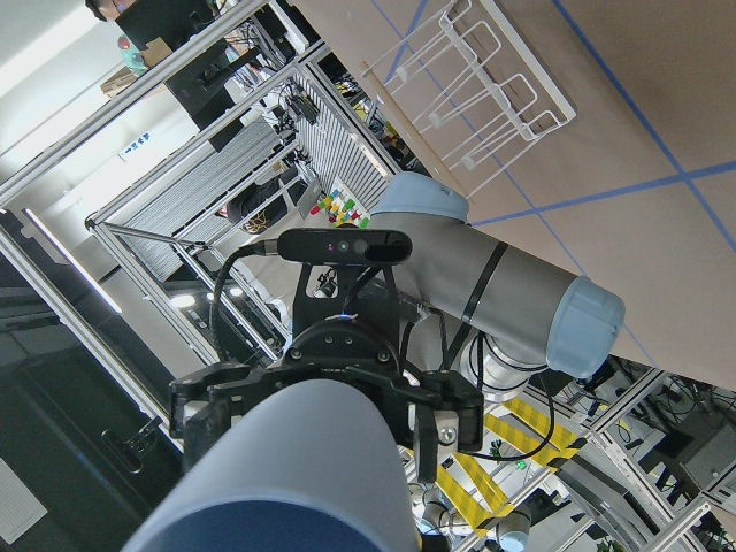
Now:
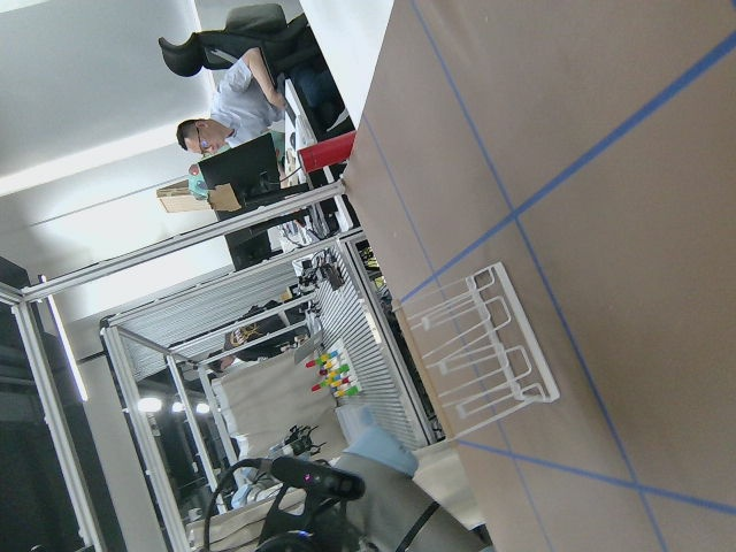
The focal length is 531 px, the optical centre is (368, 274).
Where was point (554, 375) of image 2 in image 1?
[565, 91]
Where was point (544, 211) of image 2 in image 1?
out of view
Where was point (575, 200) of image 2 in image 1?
out of view
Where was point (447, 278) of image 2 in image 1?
[420, 34]
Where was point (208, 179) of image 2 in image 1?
[136, 40]
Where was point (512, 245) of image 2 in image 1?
out of view
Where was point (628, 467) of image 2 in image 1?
[669, 160]
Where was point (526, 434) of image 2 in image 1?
[546, 180]
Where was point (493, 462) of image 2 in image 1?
[518, 229]
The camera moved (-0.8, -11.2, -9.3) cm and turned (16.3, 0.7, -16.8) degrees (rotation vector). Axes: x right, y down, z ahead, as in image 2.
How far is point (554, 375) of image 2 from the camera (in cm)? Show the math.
Match in image 1: (565, 91)
Lens distortion: small
With the camera's turn undone = (565, 91) rotated by (-16.3, -0.7, 16.8) degrees = (571, 307)
Parallax in y = 307 − 375 = -68 px
Pixels from centre = 307 − 274 = 33 px
Depth = (focal length × move down − pixels from centre × move ahead) / parallax = (531 × (-11.2) − 33 × (-9.3)) / (-68) = (-5947.2 − (-306.9)) / (-68) = -5640.3 / (-68) = 82.9 cm
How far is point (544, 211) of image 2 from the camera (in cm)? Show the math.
Match in image 1: out of view, so can't triangulate
Estimated depth ≈ 68.9 cm
